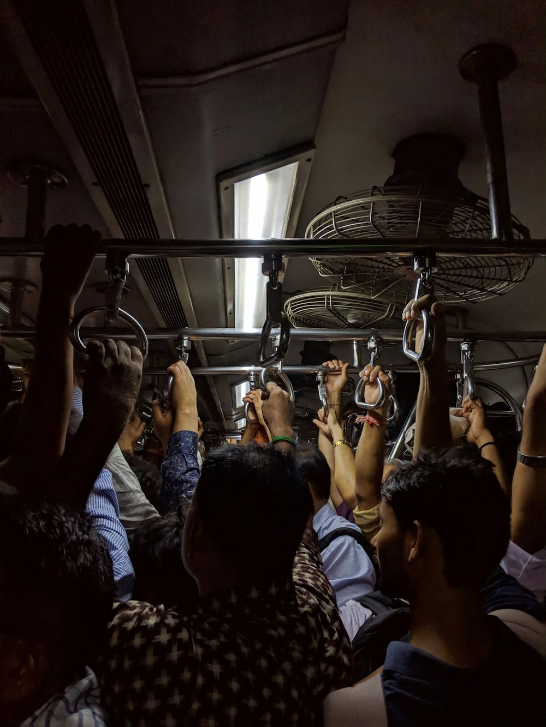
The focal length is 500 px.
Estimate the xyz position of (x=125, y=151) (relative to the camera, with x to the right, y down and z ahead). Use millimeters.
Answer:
(-361, -520, 1232)

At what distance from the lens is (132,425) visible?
2.91m

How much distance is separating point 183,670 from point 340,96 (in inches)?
55.3

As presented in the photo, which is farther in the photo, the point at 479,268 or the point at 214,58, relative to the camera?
the point at 479,268

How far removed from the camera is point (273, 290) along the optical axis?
1.13 meters

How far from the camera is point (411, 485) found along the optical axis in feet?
3.78

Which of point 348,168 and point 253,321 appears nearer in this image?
point 348,168

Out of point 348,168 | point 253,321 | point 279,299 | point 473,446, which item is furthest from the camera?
point 253,321

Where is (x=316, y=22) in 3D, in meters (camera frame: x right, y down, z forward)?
(0.09, -0.71, 1.04)

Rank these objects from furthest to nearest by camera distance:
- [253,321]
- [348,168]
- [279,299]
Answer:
[253,321] > [348,168] > [279,299]

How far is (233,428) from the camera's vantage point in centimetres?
711

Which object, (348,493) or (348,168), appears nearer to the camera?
(348,168)

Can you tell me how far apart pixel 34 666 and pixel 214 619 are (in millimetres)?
322

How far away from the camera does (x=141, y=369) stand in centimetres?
111

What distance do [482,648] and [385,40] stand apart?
4.41 feet

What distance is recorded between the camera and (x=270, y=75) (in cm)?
112

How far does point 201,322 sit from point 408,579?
178 centimetres

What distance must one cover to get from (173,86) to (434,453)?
1.01 metres

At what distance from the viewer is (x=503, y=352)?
3.36 m

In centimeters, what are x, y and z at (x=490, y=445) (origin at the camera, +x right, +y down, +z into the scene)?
(92, 35, 212)

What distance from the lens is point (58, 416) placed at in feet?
3.01

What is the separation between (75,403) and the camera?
1.38m

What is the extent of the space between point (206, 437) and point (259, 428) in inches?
118
